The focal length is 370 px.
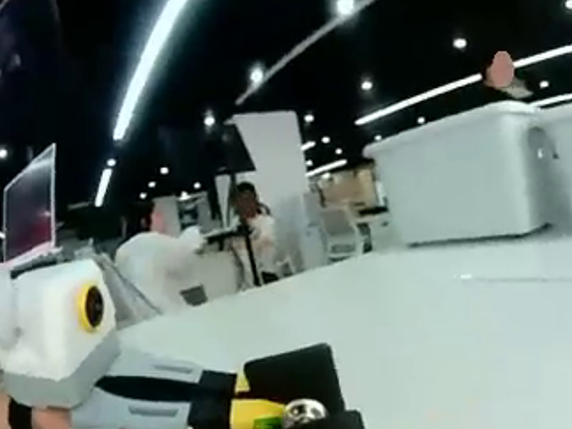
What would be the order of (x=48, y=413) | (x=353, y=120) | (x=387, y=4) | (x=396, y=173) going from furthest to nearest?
(x=353, y=120) > (x=387, y=4) > (x=396, y=173) > (x=48, y=413)

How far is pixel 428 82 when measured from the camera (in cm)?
440.9

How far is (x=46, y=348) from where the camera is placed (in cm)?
13.8

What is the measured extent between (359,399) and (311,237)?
3303 millimetres

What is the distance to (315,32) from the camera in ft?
11.398

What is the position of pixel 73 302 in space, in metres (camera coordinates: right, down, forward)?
(-0.103, 0.039, 0.155)

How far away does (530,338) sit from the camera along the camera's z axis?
22.8cm

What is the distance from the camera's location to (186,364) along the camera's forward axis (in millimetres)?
210

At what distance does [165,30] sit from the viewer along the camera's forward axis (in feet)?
8.540

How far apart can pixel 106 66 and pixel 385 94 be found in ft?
11.169

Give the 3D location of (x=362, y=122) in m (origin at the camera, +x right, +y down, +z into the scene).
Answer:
(0.989, -1.232, 4.772)

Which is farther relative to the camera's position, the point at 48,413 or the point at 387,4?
the point at 387,4

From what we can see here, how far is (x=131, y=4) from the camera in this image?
2.401m

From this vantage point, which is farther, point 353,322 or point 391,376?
point 353,322

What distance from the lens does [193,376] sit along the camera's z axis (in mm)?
198

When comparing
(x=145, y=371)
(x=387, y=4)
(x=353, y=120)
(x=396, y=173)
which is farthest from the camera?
(x=353, y=120)

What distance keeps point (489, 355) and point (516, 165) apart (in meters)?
0.549

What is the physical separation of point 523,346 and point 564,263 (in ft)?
0.861

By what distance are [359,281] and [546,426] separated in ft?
1.603

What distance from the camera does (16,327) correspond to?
138mm

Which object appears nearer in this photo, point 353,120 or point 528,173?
point 528,173

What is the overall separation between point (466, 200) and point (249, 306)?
50.6 cm

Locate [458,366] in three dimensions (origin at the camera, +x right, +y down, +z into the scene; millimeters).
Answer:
(120, 105, 225)
